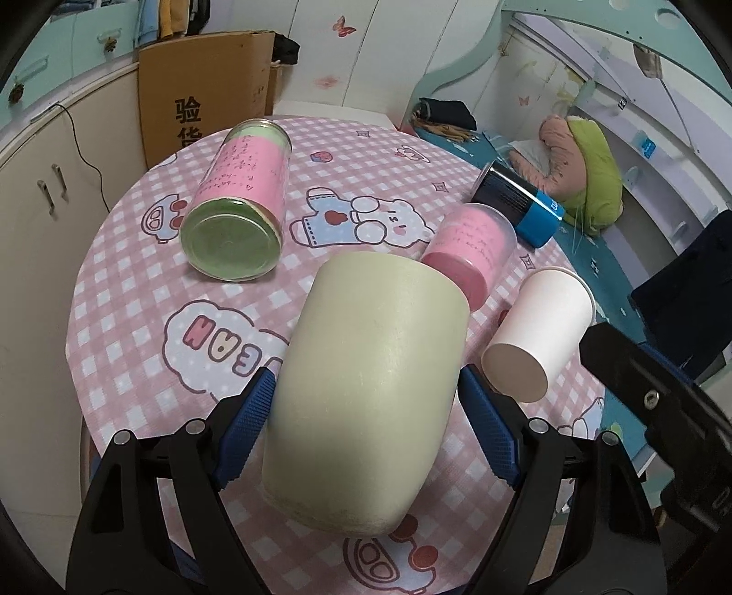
<question>Distance between the pale cream-green cup at x=366, y=371 and point x=501, y=286 please</question>
<answer>From the pale cream-green cup at x=366, y=371 to point x=501, y=286 it is 8.1 in.</answer>
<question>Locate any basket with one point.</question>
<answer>I'd need a view that shows the basket, and this one doesn't.</answer>
